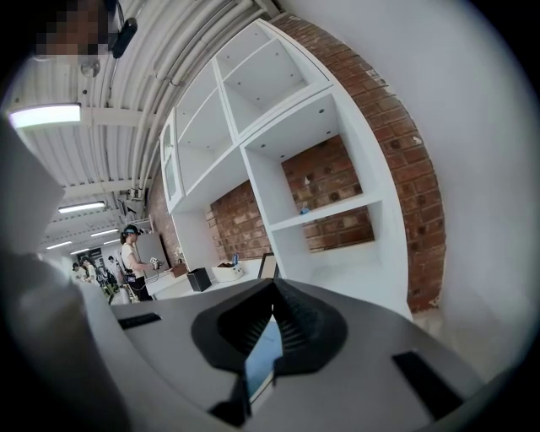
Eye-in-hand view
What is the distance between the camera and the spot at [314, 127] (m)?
0.316 metres

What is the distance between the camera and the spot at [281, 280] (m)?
0.101 metres

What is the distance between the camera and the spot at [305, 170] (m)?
0.536 metres

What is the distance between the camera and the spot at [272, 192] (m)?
0.378 metres

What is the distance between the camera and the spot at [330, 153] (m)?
0.470 metres

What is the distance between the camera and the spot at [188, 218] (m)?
0.772 metres

